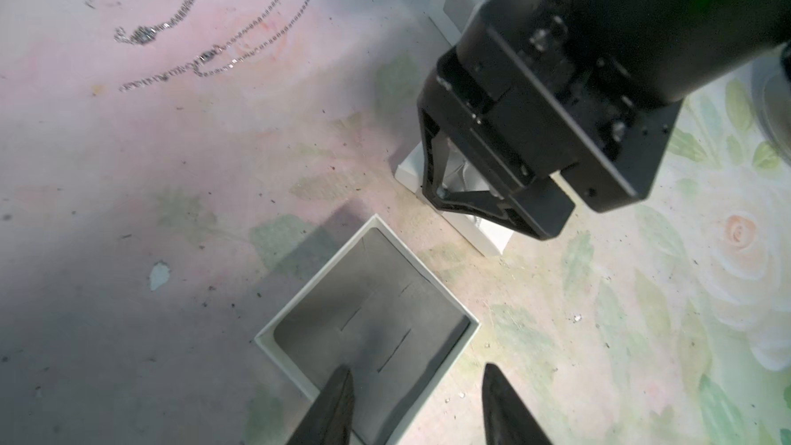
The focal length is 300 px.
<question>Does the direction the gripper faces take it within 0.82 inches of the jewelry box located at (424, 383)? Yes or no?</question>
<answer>No</answer>
